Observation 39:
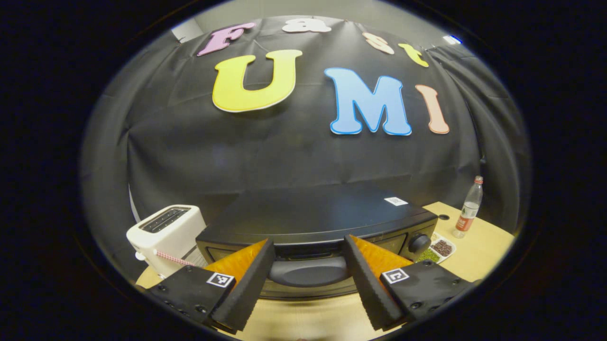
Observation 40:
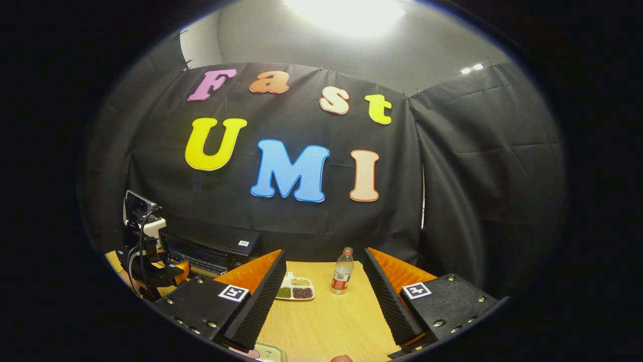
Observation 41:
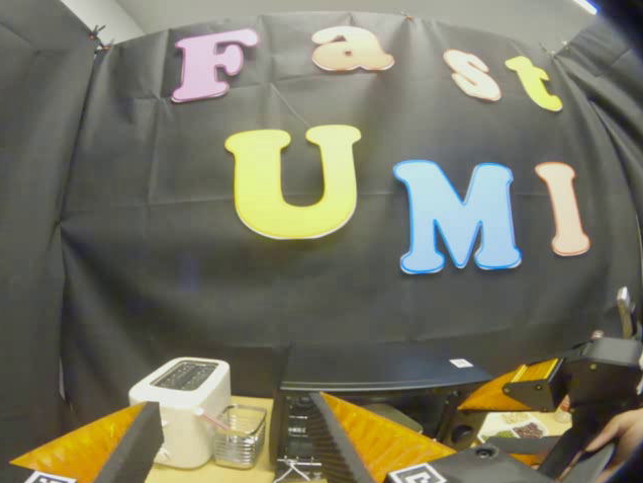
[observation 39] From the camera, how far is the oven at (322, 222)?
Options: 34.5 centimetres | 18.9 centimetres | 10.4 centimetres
18.9 centimetres
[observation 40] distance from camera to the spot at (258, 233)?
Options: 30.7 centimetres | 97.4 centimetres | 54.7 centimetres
54.7 centimetres
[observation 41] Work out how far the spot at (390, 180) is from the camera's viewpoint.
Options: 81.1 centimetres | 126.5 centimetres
81.1 centimetres
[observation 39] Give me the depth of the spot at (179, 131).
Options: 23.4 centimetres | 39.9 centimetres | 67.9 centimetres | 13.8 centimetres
39.9 centimetres
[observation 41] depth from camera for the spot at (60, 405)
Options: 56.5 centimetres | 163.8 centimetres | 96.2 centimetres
56.5 centimetres
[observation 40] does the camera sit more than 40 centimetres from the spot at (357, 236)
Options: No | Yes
Yes
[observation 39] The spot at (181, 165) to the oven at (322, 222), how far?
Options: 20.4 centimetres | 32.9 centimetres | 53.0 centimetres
53.0 centimetres
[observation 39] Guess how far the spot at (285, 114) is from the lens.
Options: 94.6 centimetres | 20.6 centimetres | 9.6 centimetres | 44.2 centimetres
44.2 centimetres
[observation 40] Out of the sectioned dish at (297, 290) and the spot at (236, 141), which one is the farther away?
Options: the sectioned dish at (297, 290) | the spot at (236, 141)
the spot at (236, 141)
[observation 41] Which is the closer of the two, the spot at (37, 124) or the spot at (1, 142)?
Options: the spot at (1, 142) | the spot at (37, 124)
the spot at (1, 142)
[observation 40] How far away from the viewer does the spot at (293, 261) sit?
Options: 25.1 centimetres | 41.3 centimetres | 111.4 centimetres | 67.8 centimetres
67.8 centimetres
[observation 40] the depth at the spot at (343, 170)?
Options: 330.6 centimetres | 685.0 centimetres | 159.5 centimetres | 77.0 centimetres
77.0 centimetres
